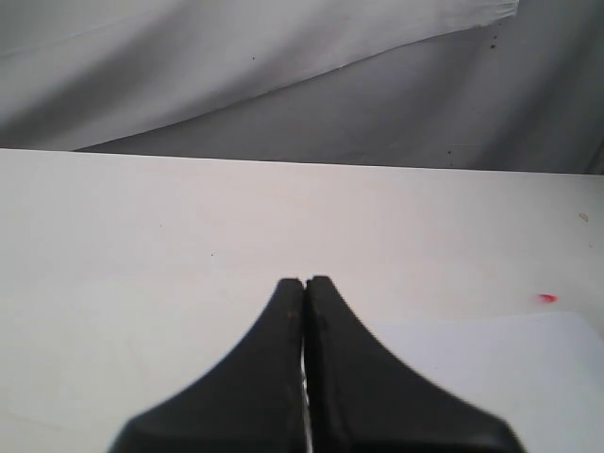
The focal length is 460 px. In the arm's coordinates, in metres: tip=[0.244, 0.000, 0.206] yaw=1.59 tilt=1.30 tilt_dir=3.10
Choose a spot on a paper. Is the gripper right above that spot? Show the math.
Paper: at (491, 350)
Spot straight below the gripper: below the image
Offset right in the image ≈ 0.232 m
Offset up in the image ≈ 0.199 m
Image right, in the arm's axes = (cos(yaw), sin(yaw)) = (cos(1.59), sin(1.59)) = (-0.019, 1.000)
Image up, in the arm's axes = (-sin(yaw), cos(yaw)) = (-1.000, -0.019)
Move = offset right * image right + offset up * image up = 0.232 * (-0.019, 1.000) + 0.199 * (-1.000, -0.019) = (-0.203, 0.228) m
Goal = tip + move = (0.244, 0.000) + (-0.203, 0.228) = (0.041, 0.228) m
Distance to move = sqrt((-0.203)^2 + 0.228^2) = 0.305 m
Lined up (within 0.02 m)? 0.305 >= 0.02, so no
